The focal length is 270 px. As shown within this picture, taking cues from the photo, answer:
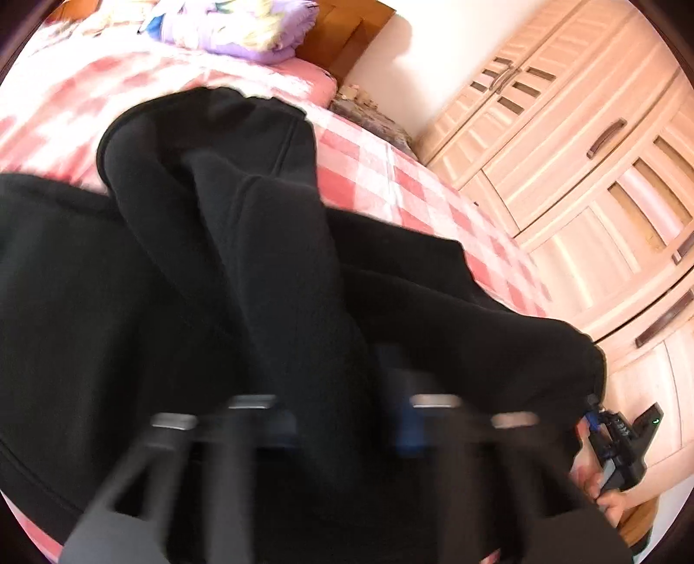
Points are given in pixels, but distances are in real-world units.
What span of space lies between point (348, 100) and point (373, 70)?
284 millimetres

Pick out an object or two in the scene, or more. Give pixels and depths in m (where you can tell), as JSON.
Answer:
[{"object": "purple quilt", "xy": [234, 25]}, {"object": "pink checked bed sheet", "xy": [390, 178], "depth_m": 0.349}, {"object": "brown headboard", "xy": [347, 30]}, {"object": "light wooden wardrobe", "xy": [585, 152]}]

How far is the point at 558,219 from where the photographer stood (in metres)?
0.559

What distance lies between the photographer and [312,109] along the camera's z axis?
36.7cm

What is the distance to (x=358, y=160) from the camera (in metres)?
0.333

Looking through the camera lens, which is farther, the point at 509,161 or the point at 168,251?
the point at 509,161

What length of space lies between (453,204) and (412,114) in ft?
4.707

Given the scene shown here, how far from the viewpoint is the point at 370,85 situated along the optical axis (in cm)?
133.1

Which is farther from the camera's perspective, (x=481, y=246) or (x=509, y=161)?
(x=509, y=161)

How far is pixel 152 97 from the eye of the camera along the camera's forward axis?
0.698ft

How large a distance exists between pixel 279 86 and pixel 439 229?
743mm

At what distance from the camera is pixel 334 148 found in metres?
0.320

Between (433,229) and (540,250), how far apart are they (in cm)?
50.3

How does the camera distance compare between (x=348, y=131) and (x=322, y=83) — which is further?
(x=322, y=83)

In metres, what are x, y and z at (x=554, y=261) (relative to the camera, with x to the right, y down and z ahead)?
(0.547, -0.064, 0.546)

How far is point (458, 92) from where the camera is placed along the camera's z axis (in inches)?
49.84

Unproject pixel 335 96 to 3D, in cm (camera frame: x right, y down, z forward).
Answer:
(-5.9, -103.1, 120.1)

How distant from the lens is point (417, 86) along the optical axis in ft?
4.256
